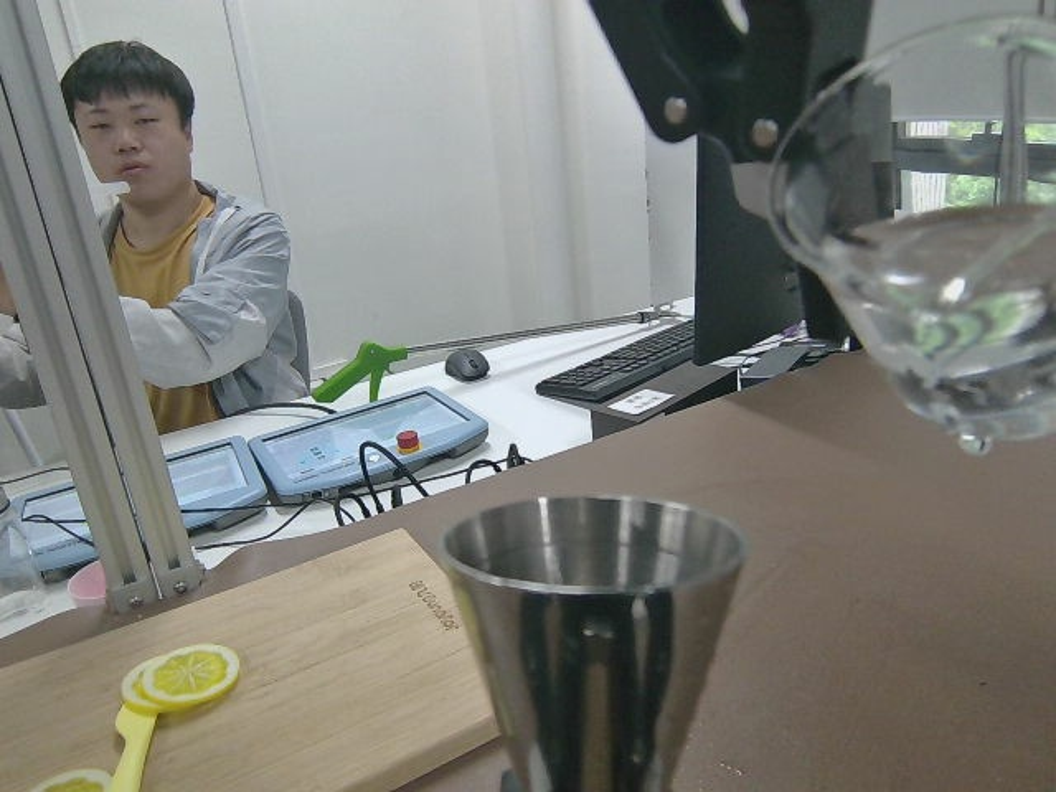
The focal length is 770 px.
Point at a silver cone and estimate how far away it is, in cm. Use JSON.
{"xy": [596, 627], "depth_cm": 10.0}
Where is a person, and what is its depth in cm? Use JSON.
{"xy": [165, 263], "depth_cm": 135.2}
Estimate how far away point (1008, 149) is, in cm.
12.6
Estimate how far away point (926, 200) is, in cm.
13.3
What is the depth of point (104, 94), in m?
1.188
